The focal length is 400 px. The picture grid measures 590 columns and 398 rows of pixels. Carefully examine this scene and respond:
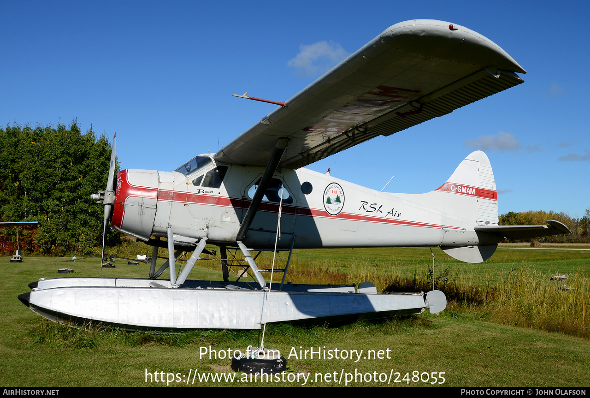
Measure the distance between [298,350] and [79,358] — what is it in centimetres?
286

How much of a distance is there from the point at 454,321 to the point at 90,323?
23.9ft

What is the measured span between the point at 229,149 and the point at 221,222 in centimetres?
145

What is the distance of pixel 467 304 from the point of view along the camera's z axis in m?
10.4

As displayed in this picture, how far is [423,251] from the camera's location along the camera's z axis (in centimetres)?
5316

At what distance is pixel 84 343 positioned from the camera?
537 centimetres

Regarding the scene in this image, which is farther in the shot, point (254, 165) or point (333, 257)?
point (333, 257)

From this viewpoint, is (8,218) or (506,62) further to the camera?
(8,218)

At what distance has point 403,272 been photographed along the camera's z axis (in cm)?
2000

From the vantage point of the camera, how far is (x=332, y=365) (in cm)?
513

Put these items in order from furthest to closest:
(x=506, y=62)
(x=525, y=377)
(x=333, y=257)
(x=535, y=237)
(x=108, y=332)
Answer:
(x=333, y=257) → (x=535, y=237) → (x=108, y=332) → (x=525, y=377) → (x=506, y=62)

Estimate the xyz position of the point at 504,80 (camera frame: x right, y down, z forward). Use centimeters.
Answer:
(217, -123, 416)

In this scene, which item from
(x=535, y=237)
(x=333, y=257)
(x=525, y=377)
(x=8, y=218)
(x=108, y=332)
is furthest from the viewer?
(x=333, y=257)

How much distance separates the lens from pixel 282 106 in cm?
576

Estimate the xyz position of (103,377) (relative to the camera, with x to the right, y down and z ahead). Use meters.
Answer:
(-2.03, 1.88, 4.23)

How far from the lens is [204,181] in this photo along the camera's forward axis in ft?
25.6

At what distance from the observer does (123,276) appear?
1310cm

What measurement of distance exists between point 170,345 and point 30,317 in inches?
115

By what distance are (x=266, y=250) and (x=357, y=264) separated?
16797 mm

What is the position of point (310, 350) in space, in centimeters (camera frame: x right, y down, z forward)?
(23, 222, 586)

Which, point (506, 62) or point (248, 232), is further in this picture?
point (248, 232)

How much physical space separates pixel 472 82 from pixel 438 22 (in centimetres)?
132

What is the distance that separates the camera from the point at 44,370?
14.2ft
